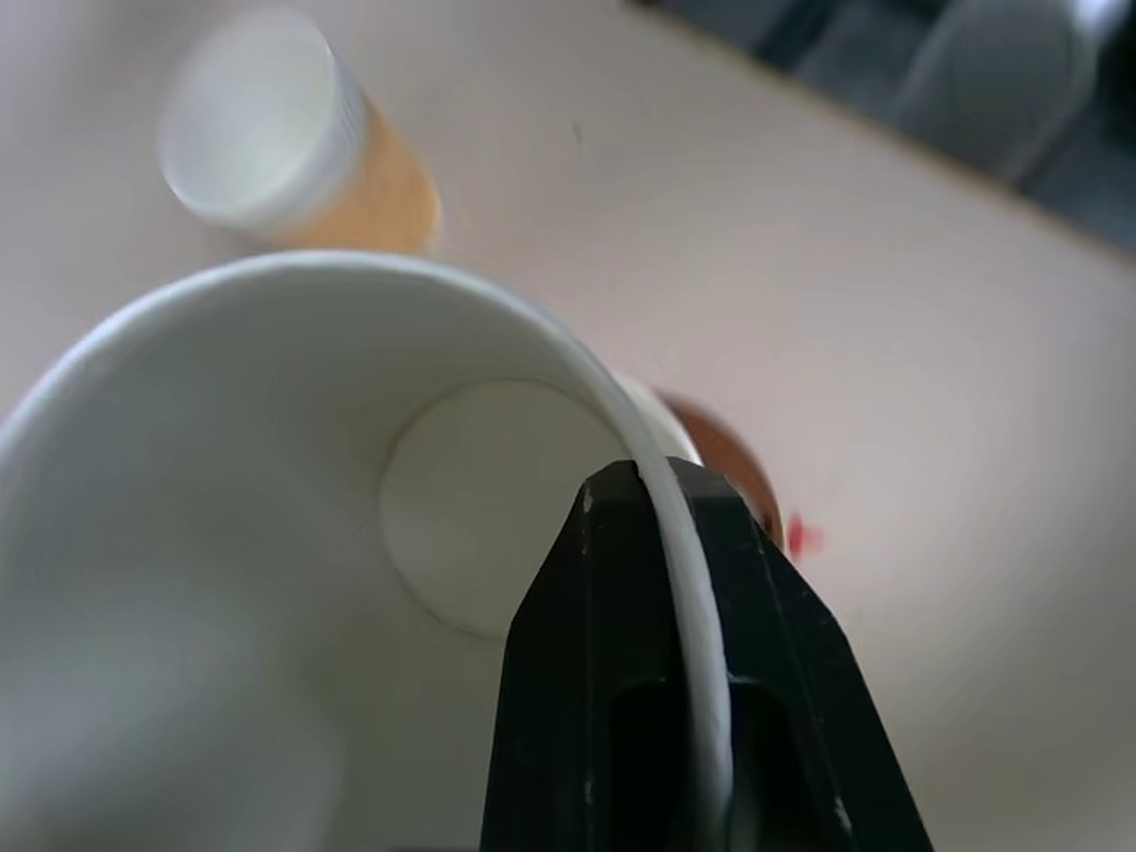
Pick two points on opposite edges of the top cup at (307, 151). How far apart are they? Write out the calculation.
True span ~ 6.6 cm
Edges: (215, 222), (369, 105)
Apparent span = sqrt((369 - 215)**2 + (222 - 105)**2) = 193 px
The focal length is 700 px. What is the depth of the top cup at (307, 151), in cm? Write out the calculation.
Depth = focal length * true span / apparent span = 700 * 6.6 / 193 = 23.9 cm
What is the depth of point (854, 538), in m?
0.230
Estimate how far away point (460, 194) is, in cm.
30.4
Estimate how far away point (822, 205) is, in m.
0.257
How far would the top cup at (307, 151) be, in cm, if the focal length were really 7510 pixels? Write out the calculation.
Depth = focal length * true span / apparent span = 7510 * 6.6 / 193 = 256.8 cm
